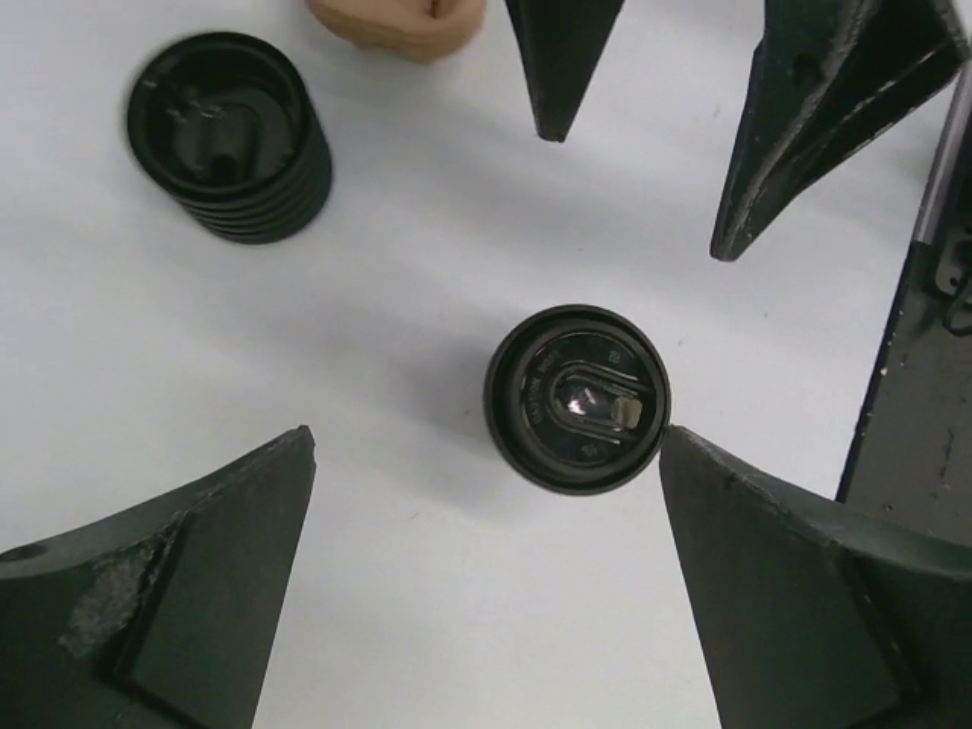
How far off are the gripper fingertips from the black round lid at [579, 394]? approx. 5.0 inches
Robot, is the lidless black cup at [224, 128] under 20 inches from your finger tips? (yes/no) yes
